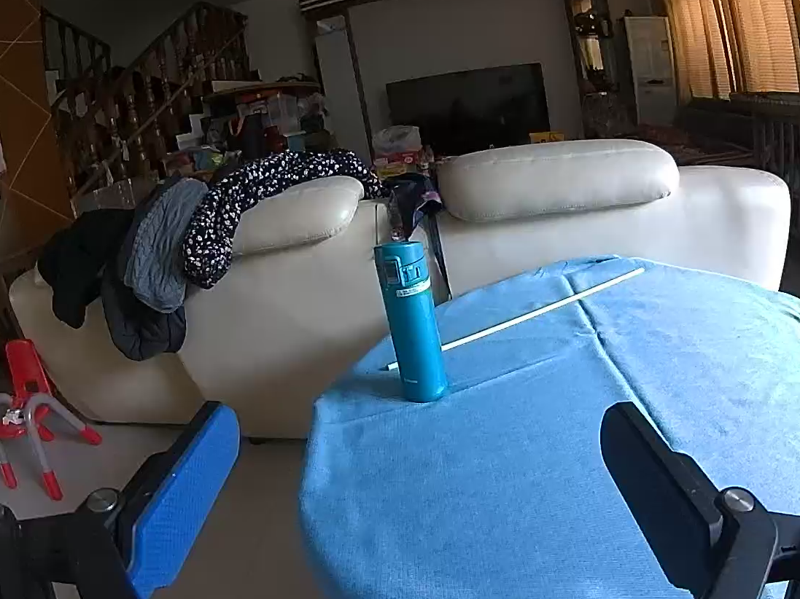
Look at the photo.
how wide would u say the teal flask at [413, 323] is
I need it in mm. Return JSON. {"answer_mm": 62}
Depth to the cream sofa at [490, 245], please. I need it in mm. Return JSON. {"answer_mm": 957}
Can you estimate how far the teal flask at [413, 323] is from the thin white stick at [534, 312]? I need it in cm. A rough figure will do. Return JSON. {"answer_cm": 30}
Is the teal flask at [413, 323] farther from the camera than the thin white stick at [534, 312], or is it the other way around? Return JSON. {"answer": "thin white stick"}
